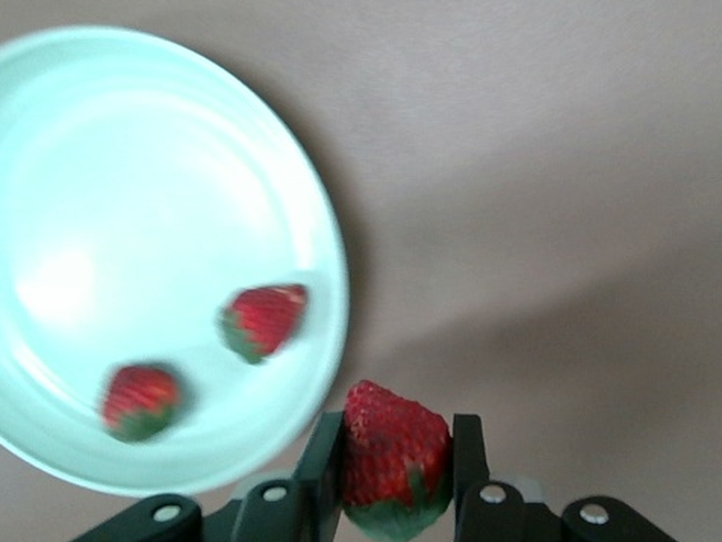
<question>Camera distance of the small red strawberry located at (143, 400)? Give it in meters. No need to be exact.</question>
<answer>I'd say 0.25 meters.</answer>
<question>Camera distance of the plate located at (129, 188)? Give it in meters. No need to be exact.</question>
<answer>I'd say 0.26 meters.</answer>
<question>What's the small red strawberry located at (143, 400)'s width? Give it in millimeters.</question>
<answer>Around 31 millimeters across.</answer>
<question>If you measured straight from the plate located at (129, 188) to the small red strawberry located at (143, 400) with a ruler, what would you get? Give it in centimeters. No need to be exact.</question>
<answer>Close to 9 centimeters.</answer>
